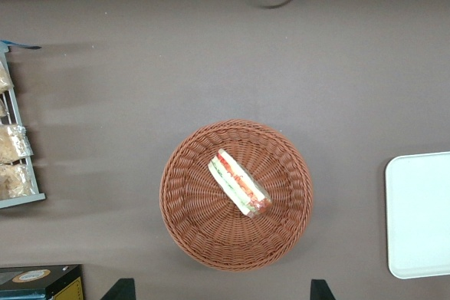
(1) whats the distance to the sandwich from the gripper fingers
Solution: Approx. 362 mm
